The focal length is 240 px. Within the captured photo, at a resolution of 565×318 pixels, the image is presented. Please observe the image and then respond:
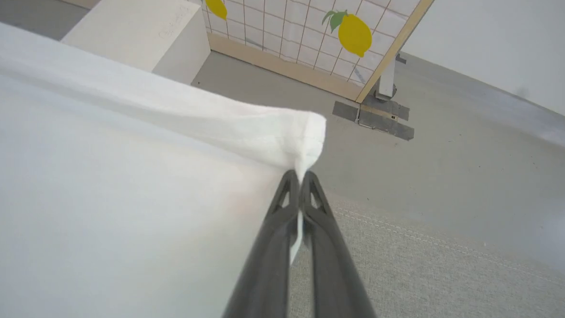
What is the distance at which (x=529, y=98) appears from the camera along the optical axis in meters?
0.69

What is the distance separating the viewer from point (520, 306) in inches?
7.89

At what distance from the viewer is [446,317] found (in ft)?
0.60

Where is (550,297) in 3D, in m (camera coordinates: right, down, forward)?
(0.270, 0.140, 0.214)

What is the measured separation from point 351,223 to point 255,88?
548 millimetres

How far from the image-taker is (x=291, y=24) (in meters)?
0.54

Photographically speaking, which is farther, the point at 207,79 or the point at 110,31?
the point at 207,79

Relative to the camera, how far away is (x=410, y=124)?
2.250 ft

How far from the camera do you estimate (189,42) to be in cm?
58.8

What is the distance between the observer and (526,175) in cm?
65.9

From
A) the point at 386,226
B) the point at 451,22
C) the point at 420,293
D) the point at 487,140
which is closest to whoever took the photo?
the point at 420,293

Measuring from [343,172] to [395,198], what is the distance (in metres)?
0.15

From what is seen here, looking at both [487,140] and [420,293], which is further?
[487,140]

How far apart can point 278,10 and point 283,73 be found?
0.19 m

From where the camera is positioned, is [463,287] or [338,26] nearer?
[463,287]

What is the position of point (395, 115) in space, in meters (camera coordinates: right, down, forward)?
(0.338, -0.131, 0.691)

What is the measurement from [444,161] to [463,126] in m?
0.16

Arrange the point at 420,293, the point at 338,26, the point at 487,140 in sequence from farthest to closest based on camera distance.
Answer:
the point at 487,140
the point at 338,26
the point at 420,293

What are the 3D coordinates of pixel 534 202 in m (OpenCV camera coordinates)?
(0.726, 0.126, 0.630)

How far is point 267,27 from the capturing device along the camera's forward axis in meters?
0.57

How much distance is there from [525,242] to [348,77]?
639 mm

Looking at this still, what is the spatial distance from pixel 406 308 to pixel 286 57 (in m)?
0.61

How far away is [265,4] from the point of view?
1.693 ft
